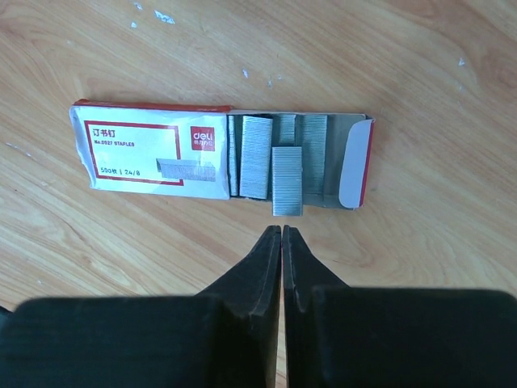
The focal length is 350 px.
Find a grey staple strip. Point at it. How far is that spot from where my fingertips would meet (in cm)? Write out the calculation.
Where the fingertips would meet: pixel (267, 234), depth ≈ 14.9 cm
Grey staple strip: pixel (286, 157), depth ≈ 14.1 cm
Ahead = object depth - fingertip depth = 14.1 - 14.9 = -0.8 cm
Right of the fingertips ≈ 0.8 cm
Down from the fingertips ≈ -3.2 cm
Straight-line distance = √(ahead² + right² + down²) = √((-0.8)² + 0.8² + (-3.2)²) = 3.4 cm
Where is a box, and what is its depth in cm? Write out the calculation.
Pixel: (157, 149)
Opposite edges: (217, 199), (222, 106)
Span in the image = √((222 - 217)² + (199 - 106)²) = 93 px
True span ≈ 4.0 cm
Depth = focal length × true span / span in the image = 350 × 4.0 / 93 = 15.1 cm
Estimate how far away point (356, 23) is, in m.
0.128
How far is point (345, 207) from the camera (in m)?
0.150
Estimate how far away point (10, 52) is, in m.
0.150
